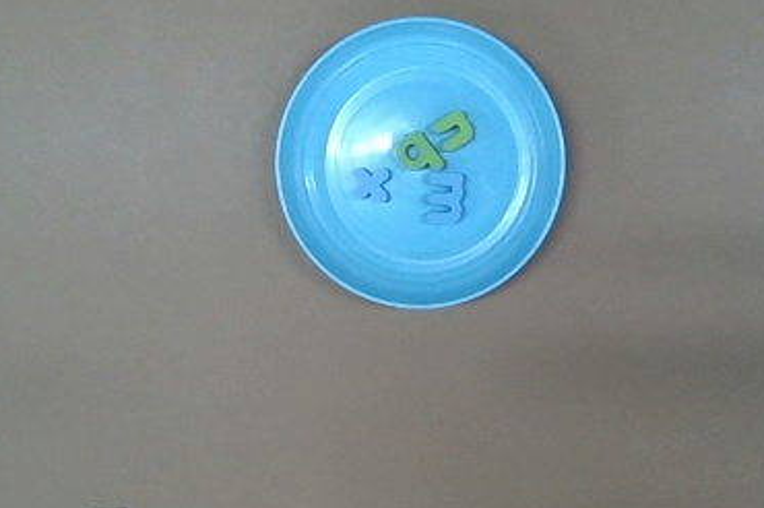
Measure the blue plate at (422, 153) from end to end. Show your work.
Real size ≈ 19.8 cm
Endpoints: (421, 17), (421, 306)
Size in pixels = 306 − 17 = 289 px
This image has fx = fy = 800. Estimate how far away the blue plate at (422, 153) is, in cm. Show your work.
Distance = focal length × real size / size in pixels = 800 × 19.8 / 289 = 54.8 cm
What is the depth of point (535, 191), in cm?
55.7
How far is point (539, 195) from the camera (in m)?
0.557
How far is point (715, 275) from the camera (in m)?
0.570
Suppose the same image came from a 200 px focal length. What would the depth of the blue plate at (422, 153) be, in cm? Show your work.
Distance = focal length × real size / size in pixels = 200 × 19.8 / 289 = 13.7 cm
